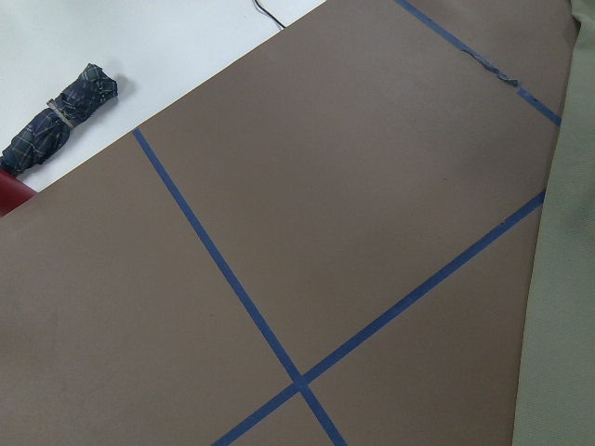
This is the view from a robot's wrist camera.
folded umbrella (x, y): 61,122
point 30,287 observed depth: 523 mm
